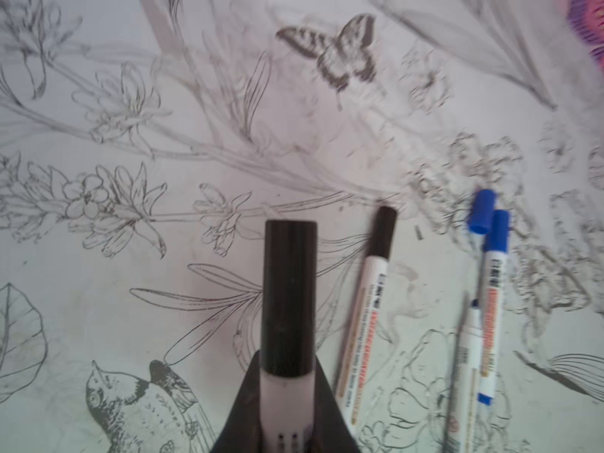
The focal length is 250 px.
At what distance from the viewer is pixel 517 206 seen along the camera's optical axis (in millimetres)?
253

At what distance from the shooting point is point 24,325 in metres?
0.11

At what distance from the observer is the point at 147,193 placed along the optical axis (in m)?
0.13

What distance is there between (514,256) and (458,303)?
81 mm

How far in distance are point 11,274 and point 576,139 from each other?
1.641 feet

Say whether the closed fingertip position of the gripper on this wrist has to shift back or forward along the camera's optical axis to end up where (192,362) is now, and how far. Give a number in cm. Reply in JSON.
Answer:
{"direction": "forward", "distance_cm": 3.6}

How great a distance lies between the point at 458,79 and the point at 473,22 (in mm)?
76

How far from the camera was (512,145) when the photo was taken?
264mm

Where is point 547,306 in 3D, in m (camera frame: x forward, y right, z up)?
(0.246, 0.218, -0.066)

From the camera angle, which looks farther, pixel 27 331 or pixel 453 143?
pixel 453 143

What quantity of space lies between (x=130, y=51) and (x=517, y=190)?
330 millimetres

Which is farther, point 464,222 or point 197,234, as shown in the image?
point 464,222

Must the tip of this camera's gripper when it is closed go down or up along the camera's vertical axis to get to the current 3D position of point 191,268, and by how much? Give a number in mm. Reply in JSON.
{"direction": "up", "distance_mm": 27}

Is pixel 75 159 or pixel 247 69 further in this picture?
pixel 247 69

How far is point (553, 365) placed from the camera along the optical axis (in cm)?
23.6

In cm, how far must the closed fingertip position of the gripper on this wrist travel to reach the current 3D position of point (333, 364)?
7.7

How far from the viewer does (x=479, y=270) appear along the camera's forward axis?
21.9cm

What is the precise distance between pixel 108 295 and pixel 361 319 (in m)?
0.14

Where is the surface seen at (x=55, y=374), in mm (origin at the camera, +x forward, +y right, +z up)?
(109, -112, -63)

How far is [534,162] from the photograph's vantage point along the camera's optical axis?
273 mm

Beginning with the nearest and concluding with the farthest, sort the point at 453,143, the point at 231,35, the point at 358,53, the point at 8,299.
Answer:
the point at 8,299 < the point at 231,35 < the point at 358,53 < the point at 453,143

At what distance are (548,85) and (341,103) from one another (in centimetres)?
28.1

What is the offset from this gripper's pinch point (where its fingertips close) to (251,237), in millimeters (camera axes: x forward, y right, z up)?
(57, -23, 43)

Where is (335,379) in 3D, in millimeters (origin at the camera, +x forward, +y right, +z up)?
(159, 19, -87)

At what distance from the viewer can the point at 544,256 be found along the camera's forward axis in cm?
25.5

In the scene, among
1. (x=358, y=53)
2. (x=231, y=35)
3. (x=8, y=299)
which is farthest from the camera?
(x=358, y=53)

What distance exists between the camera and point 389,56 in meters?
0.22
